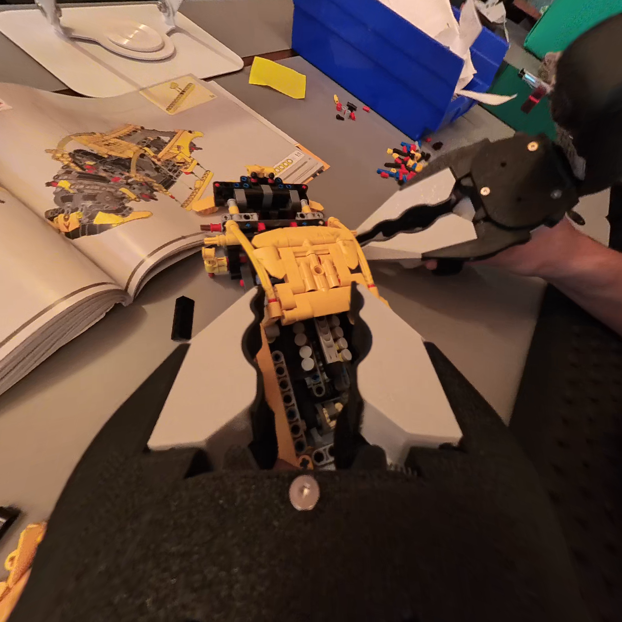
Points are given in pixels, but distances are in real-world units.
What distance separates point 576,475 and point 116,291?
0.348 m

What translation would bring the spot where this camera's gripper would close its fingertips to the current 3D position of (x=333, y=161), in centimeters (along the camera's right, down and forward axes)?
(2.8, -17.2, 17.2)

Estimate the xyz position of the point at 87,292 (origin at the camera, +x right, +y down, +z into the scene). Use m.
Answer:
(-0.128, -0.010, 0.149)

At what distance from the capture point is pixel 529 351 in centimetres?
26.4

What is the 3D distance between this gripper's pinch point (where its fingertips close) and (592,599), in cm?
25.4

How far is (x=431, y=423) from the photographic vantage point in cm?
6.7

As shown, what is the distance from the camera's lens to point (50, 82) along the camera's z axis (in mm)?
258

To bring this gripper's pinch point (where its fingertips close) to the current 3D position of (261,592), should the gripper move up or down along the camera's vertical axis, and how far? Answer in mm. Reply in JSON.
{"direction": "down", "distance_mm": 56}

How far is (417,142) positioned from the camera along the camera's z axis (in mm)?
393

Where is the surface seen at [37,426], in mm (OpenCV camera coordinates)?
(-150, 63, 143)

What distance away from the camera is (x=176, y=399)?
72mm

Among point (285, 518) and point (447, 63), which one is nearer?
point (285, 518)

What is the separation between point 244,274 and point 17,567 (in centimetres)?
17.7

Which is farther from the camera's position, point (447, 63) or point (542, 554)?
point (447, 63)

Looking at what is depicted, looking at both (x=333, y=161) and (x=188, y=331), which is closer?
(x=188, y=331)

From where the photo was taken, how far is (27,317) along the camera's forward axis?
137 millimetres

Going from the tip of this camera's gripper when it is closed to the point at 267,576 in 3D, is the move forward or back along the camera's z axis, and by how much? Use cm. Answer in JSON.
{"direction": "back", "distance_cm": 11.2}

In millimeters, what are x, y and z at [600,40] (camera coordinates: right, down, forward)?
(125, -117, 113)

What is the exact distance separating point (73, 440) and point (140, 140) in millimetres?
255

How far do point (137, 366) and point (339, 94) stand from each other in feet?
1.548

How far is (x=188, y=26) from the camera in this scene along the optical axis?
1.217 ft

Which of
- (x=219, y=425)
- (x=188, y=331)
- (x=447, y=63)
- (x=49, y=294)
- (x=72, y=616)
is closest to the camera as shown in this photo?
(x=72, y=616)

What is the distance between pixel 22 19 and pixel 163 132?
21.2 centimetres

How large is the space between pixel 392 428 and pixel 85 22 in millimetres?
523

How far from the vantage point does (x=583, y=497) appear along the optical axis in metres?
0.187

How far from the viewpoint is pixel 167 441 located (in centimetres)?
6.2

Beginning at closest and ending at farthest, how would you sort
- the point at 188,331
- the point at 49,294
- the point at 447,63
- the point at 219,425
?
the point at 219,425, the point at 49,294, the point at 188,331, the point at 447,63
